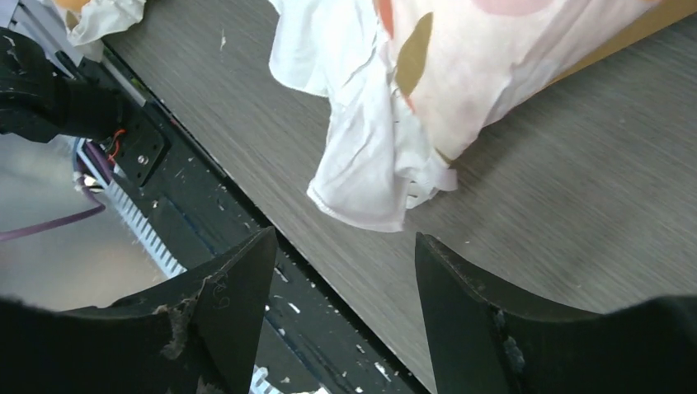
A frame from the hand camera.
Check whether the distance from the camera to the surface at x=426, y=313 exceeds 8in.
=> No
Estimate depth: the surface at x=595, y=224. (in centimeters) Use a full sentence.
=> The surface at x=595, y=224 lies at roughly 23.2cm from the camera.
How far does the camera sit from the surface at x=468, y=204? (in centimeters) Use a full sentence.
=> The depth of the surface at x=468, y=204 is 26.7cm.
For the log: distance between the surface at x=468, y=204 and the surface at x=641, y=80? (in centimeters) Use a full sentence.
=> The actual distance between the surface at x=468, y=204 and the surface at x=641, y=80 is close to 13.3cm.
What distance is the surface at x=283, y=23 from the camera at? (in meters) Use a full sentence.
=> The distance between the lens and the surface at x=283, y=23 is 0.225m.
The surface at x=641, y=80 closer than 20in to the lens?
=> Yes
